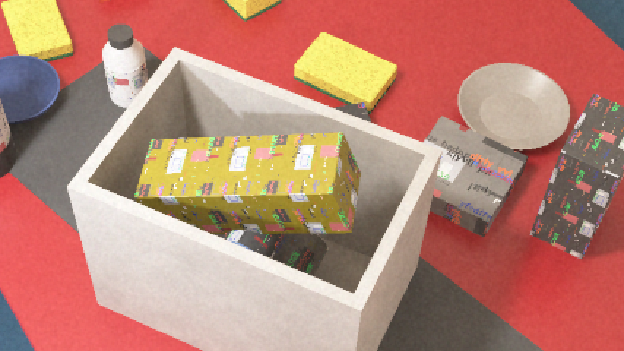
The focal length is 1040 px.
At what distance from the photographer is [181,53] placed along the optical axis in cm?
108.7

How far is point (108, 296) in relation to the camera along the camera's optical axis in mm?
1130

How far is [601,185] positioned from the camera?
1.106 m

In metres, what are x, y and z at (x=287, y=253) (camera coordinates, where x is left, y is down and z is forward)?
(0.026, 0.083, 1.111)

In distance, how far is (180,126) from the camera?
1.154 metres

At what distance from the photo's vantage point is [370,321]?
99.4 cm

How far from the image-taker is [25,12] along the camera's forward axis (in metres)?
1.386

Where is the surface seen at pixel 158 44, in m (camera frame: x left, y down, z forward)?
(0.203, -0.173, 1.395)

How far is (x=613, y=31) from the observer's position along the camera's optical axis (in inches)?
93.29

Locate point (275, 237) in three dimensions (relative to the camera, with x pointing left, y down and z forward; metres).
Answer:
(0.036, 0.061, 1.026)

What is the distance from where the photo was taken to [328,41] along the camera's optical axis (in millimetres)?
1372

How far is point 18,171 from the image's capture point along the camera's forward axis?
126.1 centimetres
